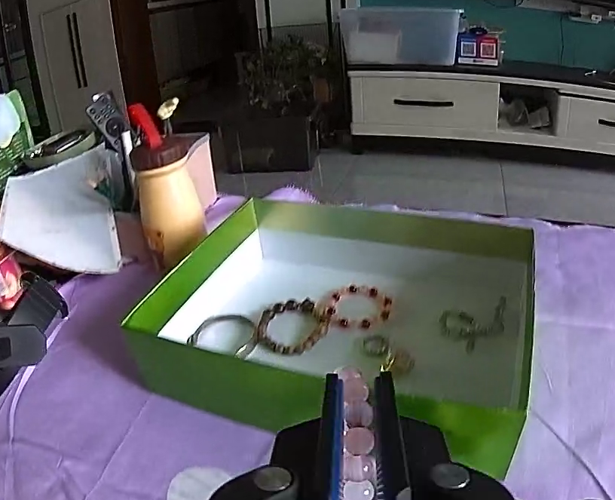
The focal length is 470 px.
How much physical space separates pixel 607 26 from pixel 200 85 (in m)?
2.791

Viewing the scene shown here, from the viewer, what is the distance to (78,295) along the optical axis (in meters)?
0.479

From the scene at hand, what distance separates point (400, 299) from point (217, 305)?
0.558ft

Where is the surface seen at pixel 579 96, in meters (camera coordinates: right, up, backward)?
(1.039, 0.613, -1.509)

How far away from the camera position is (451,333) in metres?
0.366

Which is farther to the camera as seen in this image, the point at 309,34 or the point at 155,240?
the point at 309,34

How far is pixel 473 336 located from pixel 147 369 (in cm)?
26.1

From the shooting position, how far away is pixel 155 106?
2.735 m

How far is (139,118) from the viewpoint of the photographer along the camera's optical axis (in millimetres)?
453

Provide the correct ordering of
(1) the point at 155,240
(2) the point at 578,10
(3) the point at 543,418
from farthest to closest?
(2) the point at 578,10
(1) the point at 155,240
(3) the point at 543,418

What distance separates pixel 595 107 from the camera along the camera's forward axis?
150.3 centimetres

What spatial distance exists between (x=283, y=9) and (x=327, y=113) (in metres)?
0.572

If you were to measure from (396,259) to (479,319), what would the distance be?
98 mm

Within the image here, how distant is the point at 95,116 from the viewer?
0.587 metres

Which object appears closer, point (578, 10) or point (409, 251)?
point (409, 251)

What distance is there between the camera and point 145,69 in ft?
8.462

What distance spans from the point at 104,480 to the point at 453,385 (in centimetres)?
26.5

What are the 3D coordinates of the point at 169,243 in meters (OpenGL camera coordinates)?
(-0.147, 0.008, -0.479)

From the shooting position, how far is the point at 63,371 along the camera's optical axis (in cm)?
37.7

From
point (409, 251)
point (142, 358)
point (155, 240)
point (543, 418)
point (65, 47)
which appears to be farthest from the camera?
point (65, 47)

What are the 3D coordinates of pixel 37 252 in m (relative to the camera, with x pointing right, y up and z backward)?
(-0.279, 0.000, -0.420)

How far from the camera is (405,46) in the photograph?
1688 millimetres

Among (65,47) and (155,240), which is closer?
(155,240)
